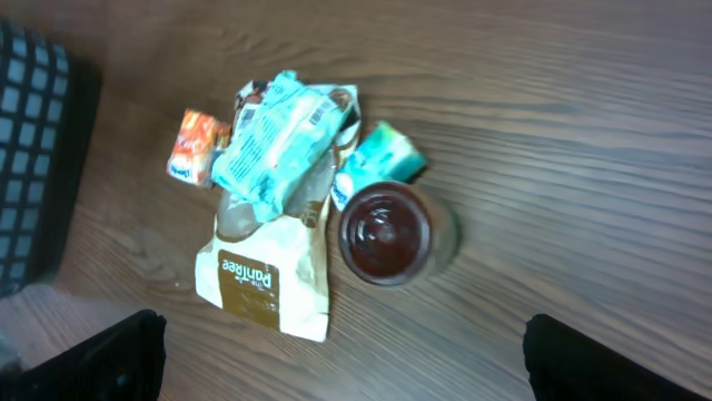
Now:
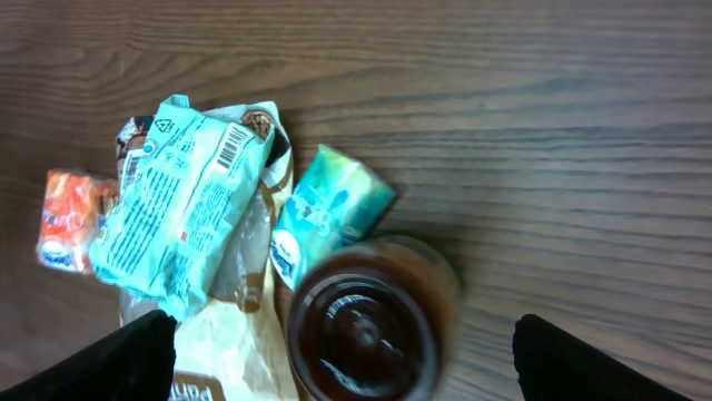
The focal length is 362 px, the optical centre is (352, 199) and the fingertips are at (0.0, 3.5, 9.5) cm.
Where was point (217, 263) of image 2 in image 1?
[294, 189]
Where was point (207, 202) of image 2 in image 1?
[296, 146]
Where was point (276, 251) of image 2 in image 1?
[336, 187]
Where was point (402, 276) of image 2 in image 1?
[415, 199]
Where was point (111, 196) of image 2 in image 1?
[223, 135]
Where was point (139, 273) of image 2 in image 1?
[243, 183]
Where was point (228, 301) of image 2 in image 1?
[295, 217]
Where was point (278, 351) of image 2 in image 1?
[321, 260]
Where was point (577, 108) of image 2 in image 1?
[566, 127]
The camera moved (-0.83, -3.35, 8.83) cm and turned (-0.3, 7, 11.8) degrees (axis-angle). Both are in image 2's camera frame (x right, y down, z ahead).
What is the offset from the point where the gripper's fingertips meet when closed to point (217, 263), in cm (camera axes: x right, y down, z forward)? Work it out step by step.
Match in image 1: (294, 189)
Lens distortion: small
Corrected for the turn = (294, 189) rotated by (0.3, -7, -11.8) degrees = (247, 204)
Parallax in y = 204 - 263 = -59 px
Pixels from centre = 204 - 199 = 5 px
Depth = (focal length × move down - pixels from centre × move ahead) / parallax = (362 × (-3.35) - 5 × 8.83) / (-59) = (-1212.7 - 44.15) / (-59) = -1256.85 / (-59) = 21.3 cm
Right of the camera = (x - centre x) × depth / focal length = (217 - 352) × 21.3 / 362 = -7.9 cm
Down from the camera = (y - centre y) × depth / focal length = (263 - 199) × 21.3 / 362 = 3.8 cm
From the fingertips = (right, down, depth) - fingertips = (-7.9, 3.8, 21.3) - (0.0, 3.5, 9.5) = (-7.9, 0.3, 11.8) cm
Between the fingers? no
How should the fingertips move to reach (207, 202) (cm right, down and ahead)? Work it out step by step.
Match in image 1: (296, 146)
Lens distortion: small
Corrected for the turn = (296, 146) rotated by (0.3, -7, -11.8) degrees = (240, 160)
Parallax in y = 160 - 202 = -42 px
Pixels from centre = 160 - 199 = -39 px
Depth = (focal length × move down - pixels from centre × move ahead) / parallax = (362 × (-3.35) - (-39) × 8.83) / (-42) = (-1212.7 - (-344.37)) / (-42) = -868.33 / (-42) = 20.7 cm
Right of the camera = (x - centre x) × depth / focal length = (207 - 352) × 20.7 / 362 = -8.3 cm
Down from the camera = (y - centre y) × depth / focal length = (202 - 199) × 20.7 / 362 = 0.2 cm
From the fingertips = (right, down, depth) - fingertips = (-8.3, 0.2, 20.7) - (0.0, 3.5, 9.5) = (-8.3, -3.3, 11.2) cm
Between the fingers? no
